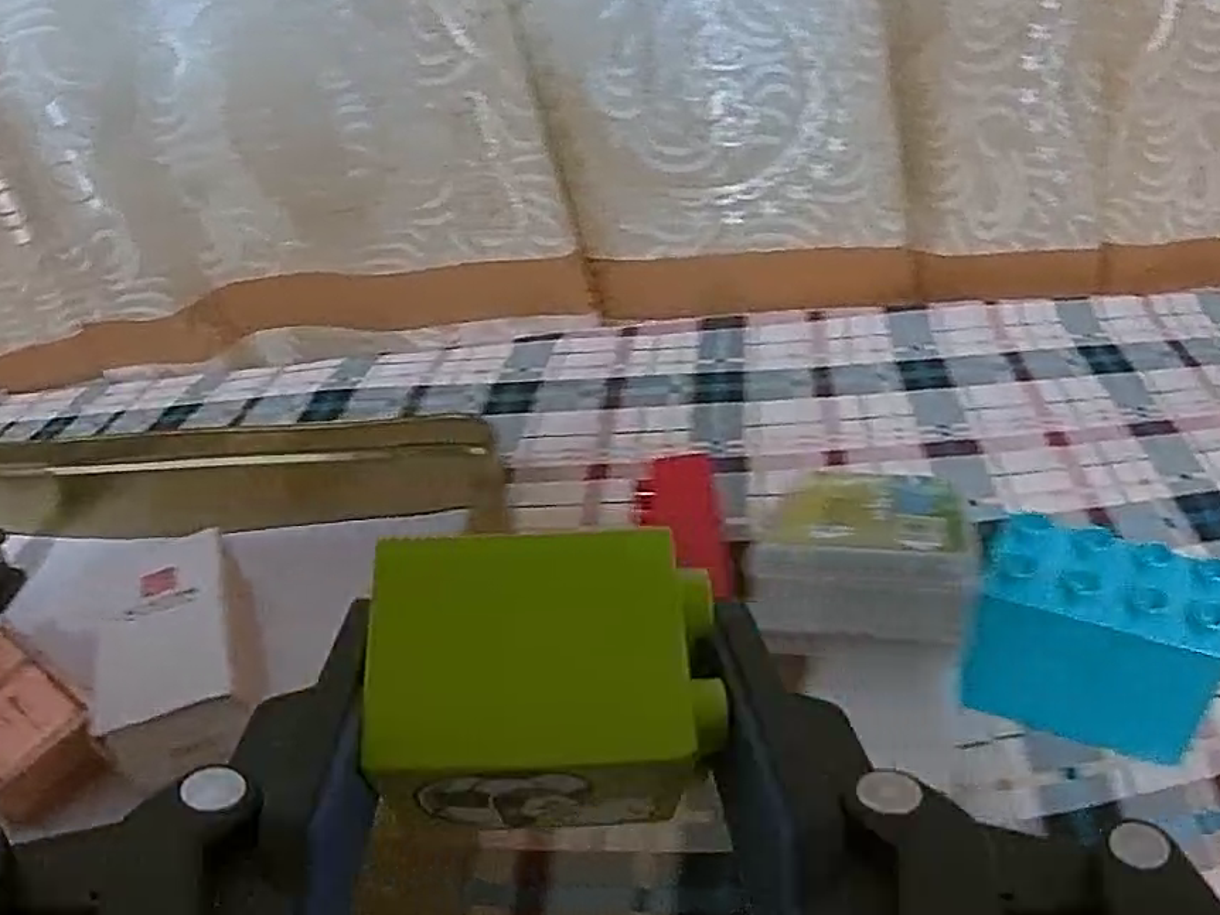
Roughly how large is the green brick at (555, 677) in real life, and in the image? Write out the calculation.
Real size ≈ 3.7 cm
Edge pixels: (364, 685), (688, 673)
Size in pixels = √((688 − 364)² + (685 − 673)²) = 324 px
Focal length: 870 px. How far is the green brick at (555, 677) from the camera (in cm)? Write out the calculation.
Distance from the camera = focal length × real size ÷ size in pixels = 870 × 3.7 ÷ 324 = 9.9 cm
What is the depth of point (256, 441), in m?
0.269
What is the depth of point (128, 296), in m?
0.420
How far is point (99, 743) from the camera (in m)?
0.182
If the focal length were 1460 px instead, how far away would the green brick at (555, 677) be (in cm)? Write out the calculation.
Distance from the camera = focal length × real size ÷ size in pixels = 1460 × 3.7 ÷ 324 = 16.7 cm
